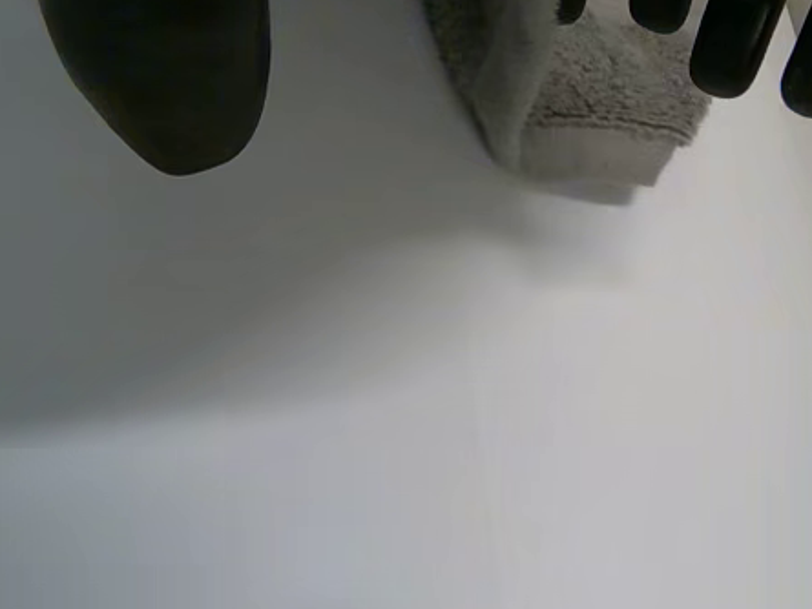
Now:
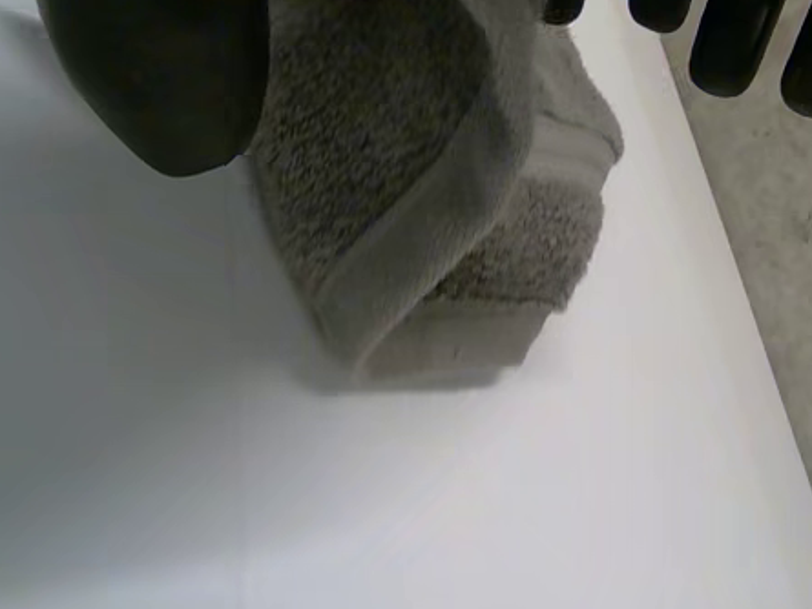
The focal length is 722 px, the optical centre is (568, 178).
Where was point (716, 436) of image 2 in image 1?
[808, 290]
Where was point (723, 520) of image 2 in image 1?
out of view
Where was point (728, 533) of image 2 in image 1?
out of view
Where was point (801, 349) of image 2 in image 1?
out of view
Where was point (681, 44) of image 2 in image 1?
out of view
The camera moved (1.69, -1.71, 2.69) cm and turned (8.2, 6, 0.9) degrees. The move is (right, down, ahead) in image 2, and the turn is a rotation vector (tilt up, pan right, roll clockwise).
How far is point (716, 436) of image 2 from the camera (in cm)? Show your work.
Same point in image 1: (808, 290)
Lens distortion: small
Without the rotation = (808, 290) rotated by (-8.2, -6, -0.9) degrees = (735, 391)
Parallax in y = 391 − 436 = -45 px
Pixels from centre = 391 − 178 = 213 px
Depth = (focal length × move down − pixels from centre × move ahead) ÷ parallax = (722 × (-1.71) − 213 × 2.69) ÷ (-45) = (-1234.62 − 572.97) ÷ (-45) = -1807.59 ÷ (-45) = 40.2 cm
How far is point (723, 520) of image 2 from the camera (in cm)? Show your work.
Same point in image 1: out of view, so can't triangulate
Depth ≈ 35.0 cm
